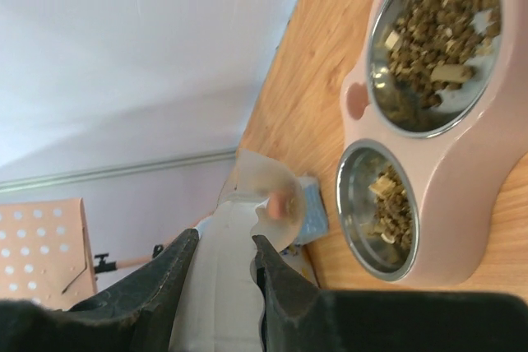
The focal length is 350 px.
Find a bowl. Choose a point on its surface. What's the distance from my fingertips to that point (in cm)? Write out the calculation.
Where the fingertips would meet: at (224, 238), depth: about 14.9 cm
Bowl: at (382, 257), depth: about 35.0 cm
Ahead = object depth - fingertip depth = 35.0 - 14.9 = 20.1 cm
Right of the fingertips: about 14.8 cm
Down from the fingertips: about 4.3 cm
Distance = sqrt(ahead^2 + right^2 + down^2) = sqrt(20.1^2 + 14.8^2 + 4.3^2) = 25.3 cm
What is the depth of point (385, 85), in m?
0.294
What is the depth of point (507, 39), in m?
0.179
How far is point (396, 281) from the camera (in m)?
0.309
